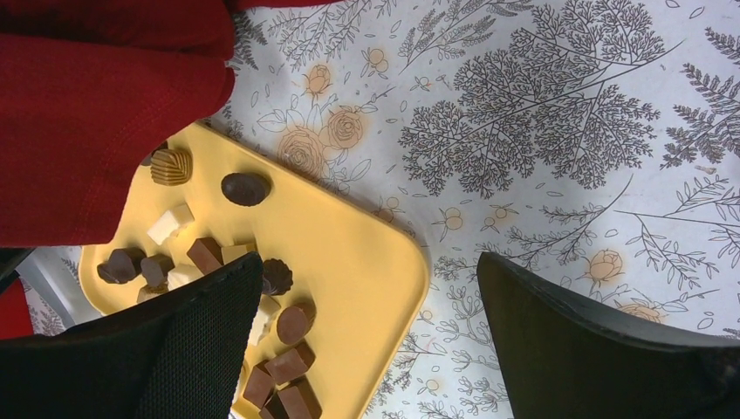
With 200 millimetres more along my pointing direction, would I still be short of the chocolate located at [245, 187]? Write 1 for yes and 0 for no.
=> 0
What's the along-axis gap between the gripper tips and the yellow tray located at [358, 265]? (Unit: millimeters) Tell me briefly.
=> Approximately 66 millimetres.
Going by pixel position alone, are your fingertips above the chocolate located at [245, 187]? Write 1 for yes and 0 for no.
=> 0.
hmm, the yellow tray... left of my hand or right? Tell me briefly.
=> Looks like left.
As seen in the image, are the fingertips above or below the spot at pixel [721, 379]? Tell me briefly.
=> In the image, the fingertips are above the spot at pixel [721, 379].
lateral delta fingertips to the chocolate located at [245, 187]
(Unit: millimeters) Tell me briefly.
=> Close to 93 millimetres left.
